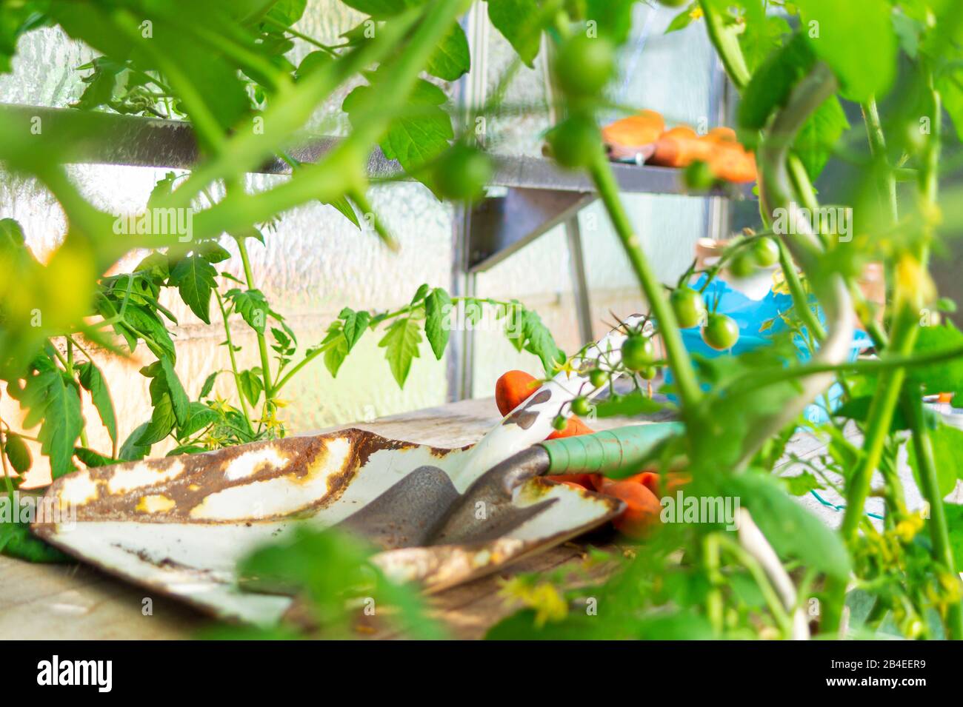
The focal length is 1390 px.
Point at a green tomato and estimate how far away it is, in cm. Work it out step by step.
Pixel: (584, 66)
Endpoints: (562, 90), (607, 39)
Apparent size = √((607 - 562)² + (90 - 39)²) = 68 px
True size ≈ 2.0 cm
Depth = focal length · true size / apparent size = 1390 · 2.0 / 68 = 40.9 cm
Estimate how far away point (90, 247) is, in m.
0.393
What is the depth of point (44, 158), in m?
0.387
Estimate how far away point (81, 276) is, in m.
0.391
